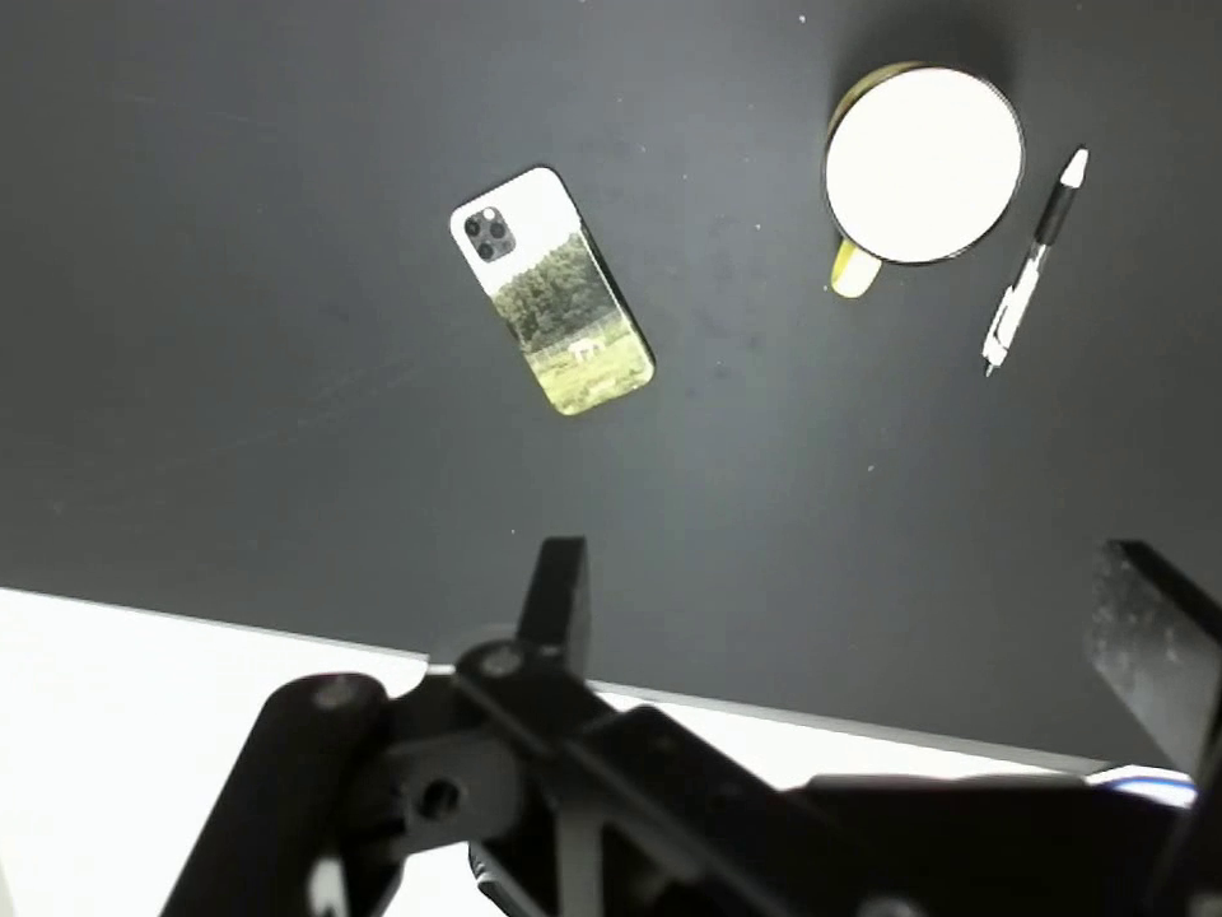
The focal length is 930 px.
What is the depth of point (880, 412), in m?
0.611
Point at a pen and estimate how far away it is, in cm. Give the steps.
Position in the image: (996, 348)
Endpoints: (988, 363), (1082, 148)
Apparent size = sqrt((1082 - 988)**2 + (363 - 148)**2) = 235 px
Real size ~ 13.3 cm
Distance = focal length * real size / apparent size = 930 * 13.3 / 235 = 52.6 cm
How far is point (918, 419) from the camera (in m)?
0.610
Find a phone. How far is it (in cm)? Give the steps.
Position in the image: (519, 233)
Endpoints: (496, 188), (607, 400)
Apparent size = sqrt((607 - 496)**2 + (400 - 188)**2) = 239 px
Real size ~ 14.9 cm
Distance = focal length * real size / apparent size = 930 * 14.9 / 239 = 58.0 cm
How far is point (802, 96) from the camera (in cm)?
52.7
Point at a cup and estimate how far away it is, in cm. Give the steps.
Position in the image: (922, 150)
Endpoints: (823, 183), (1022, 170)
Apparent size = sqrt((1022 - 823)**2 + (183 - 170)**2) = 199 px
Real size ~ 9.5 cm
Distance = focal length * real size / apparent size = 930 * 9.5 / 199 = 44.4 cm
